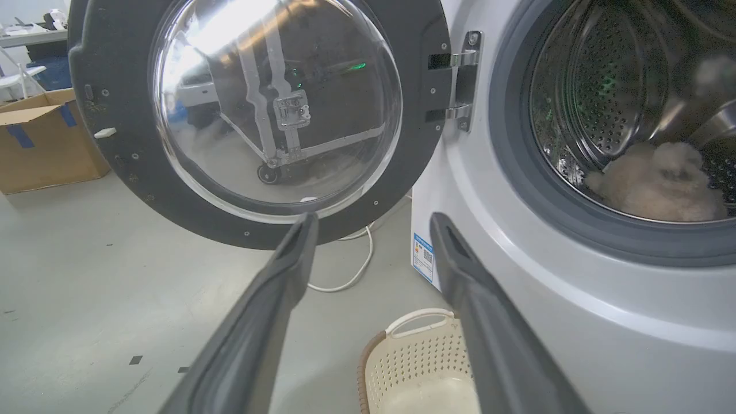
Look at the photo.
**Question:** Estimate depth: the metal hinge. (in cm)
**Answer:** 41.8 cm.

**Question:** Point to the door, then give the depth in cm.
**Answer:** (259, 115), 33.1 cm

